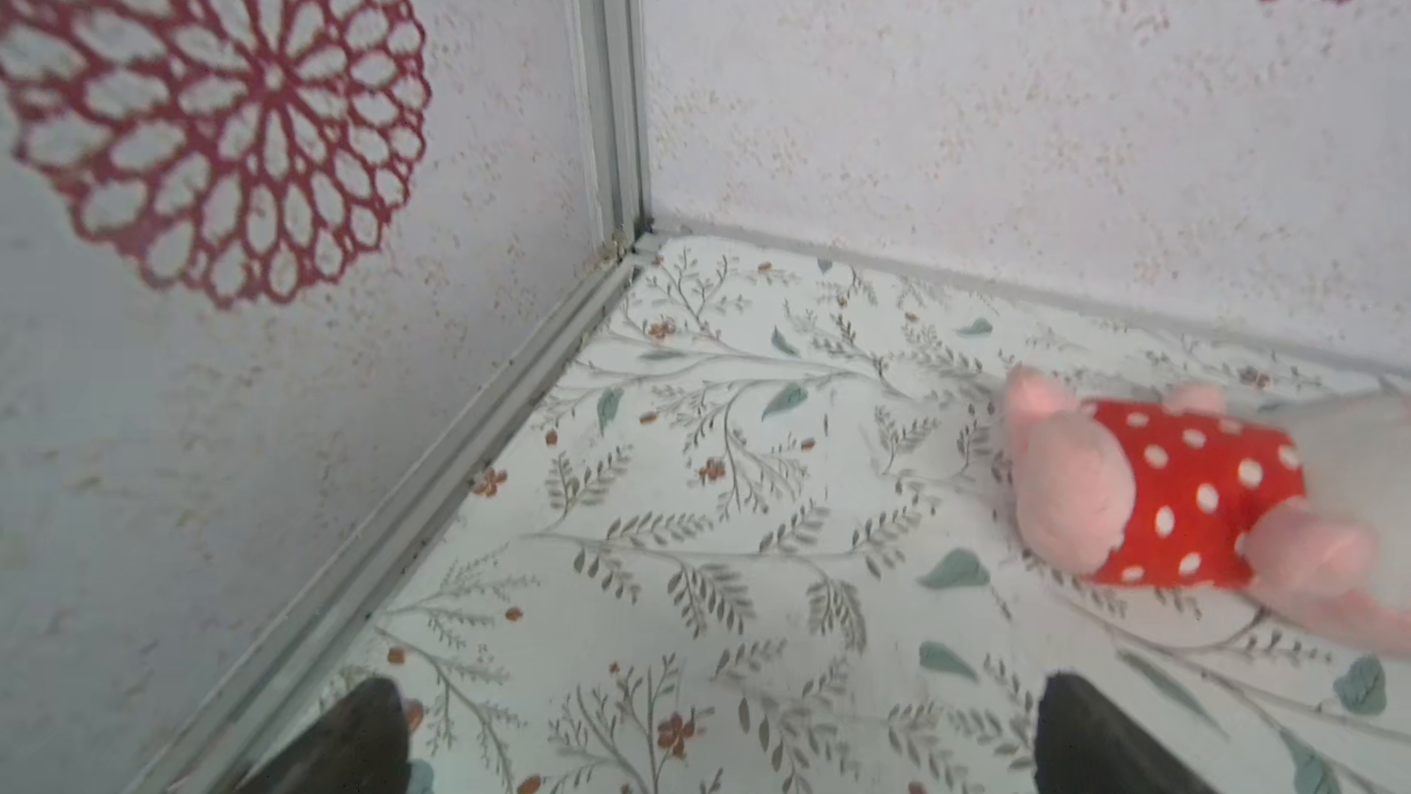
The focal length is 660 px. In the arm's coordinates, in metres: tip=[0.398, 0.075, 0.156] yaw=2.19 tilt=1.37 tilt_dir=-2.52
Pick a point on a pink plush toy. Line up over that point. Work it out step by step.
Pink plush toy: at (1275, 509)
Going straight down, the gripper lands: below the picture
Gap right in the picture ≈ 0.190 m
Gap up in the picture ≈ 0.099 m
Picture right, in the arm's axes = (cos(yaw), sin(yaw)) = (cos(2.19), sin(2.19)) = (-0.580, 0.814)
Picture up, in the arm's axes = (-sin(yaw), cos(yaw)) = (-0.814, -0.580)
Move = gap right × picture right + gap up × picture up = 0.190 × (-0.580, 0.814) + 0.099 × (-0.814, -0.580) = (-0.191, 0.097) m
New position = tip + move = (0.398, 0.075) + (-0.191, 0.097) = (0.207, 0.172) m
Length of the move = √((-0.191)² + 0.097²) = 0.214 m
Lined up before the move (within 0.02 m)? 0.214 ≥ 0.02, so no
